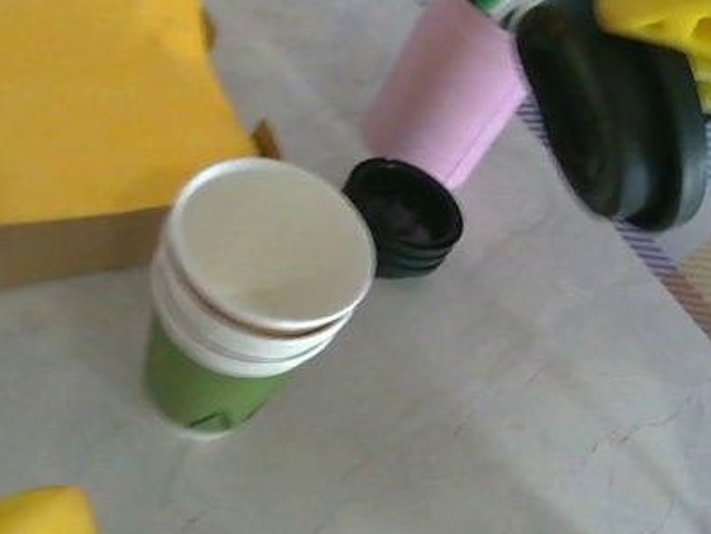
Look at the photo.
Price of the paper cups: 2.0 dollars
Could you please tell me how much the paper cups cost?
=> The paper cups cost 2.0 dollars.
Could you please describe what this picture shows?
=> A marbled tabletop holds stacked white and green paper cups, small black cups, a pink cylindrical container and a yellow-topped cardboard item, with parts of a gripper at the edge.
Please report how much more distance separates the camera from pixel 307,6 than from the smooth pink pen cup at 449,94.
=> 0.166 meters
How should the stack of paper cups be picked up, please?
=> Gently, without squeezing too hard.
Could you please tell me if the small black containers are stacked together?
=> Yes, the small black containers are stacked together.
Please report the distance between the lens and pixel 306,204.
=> 0.324 meters
